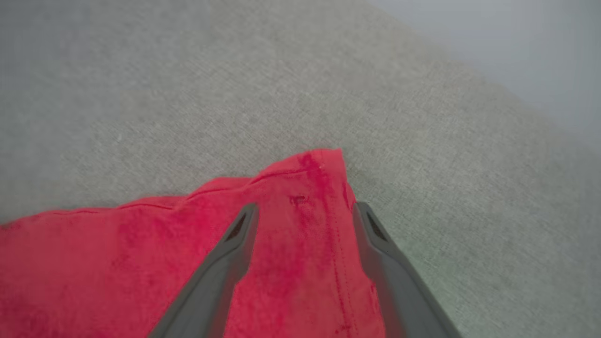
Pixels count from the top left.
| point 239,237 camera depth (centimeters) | 8.2 |
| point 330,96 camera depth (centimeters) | 17.1 |
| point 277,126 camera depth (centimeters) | 16.3 |
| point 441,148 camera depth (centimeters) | 16.2 |
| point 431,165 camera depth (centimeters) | 15.8 |
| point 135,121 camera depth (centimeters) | 16.1 |
